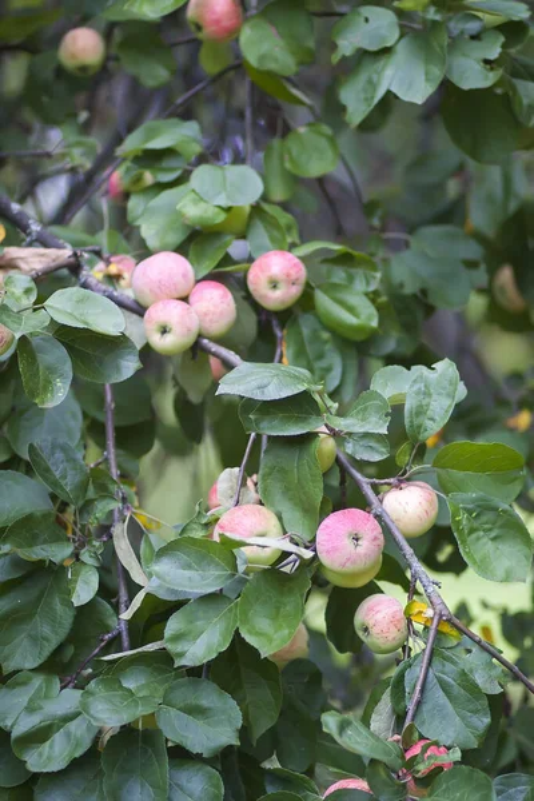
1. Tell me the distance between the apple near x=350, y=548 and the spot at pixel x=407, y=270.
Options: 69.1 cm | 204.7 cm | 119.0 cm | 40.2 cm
69.1 cm
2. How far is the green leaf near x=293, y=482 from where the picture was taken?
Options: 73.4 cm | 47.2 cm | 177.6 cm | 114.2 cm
114.2 cm
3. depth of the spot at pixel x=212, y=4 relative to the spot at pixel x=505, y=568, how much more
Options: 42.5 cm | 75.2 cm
42.5 cm
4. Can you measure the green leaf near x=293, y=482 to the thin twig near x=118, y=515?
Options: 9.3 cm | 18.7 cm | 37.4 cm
18.7 cm
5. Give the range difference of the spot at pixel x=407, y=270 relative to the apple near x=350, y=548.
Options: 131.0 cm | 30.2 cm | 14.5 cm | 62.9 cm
62.9 cm
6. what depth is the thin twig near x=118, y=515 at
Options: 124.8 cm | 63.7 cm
124.8 cm
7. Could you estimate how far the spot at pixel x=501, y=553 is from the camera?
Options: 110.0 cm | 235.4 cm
110.0 cm
